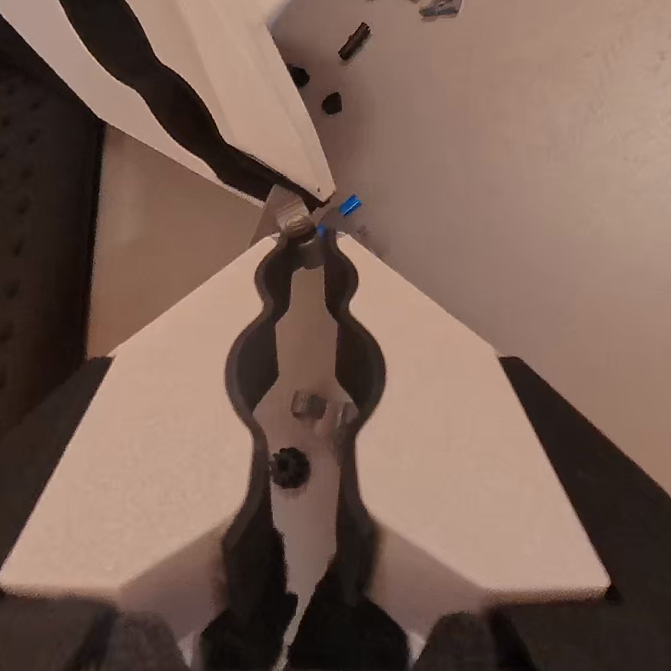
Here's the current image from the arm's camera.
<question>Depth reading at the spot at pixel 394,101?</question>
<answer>The camera is 24.0 centimeters from the spot at pixel 394,101.</answer>
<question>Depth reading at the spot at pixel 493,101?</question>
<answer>The camera is 22.1 centimeters from the spot at pixel 493,101.</answer>
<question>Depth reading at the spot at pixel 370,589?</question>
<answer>The camera is 7.8 centimeters from the spot at pixel 370,589.</answer>
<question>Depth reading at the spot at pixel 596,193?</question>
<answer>The camera is 19.6 centimeters from the spot at pixel 596,193.</answer>
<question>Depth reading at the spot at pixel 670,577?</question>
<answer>The camera is 6.8 centimeters from the spot at pixel 670,577.</answer>
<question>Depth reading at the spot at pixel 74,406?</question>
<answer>The camera is 8.4 centimeters from the spot at pixel 74,406.</answer>
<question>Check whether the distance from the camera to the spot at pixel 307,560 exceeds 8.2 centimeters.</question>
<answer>yes</answer>
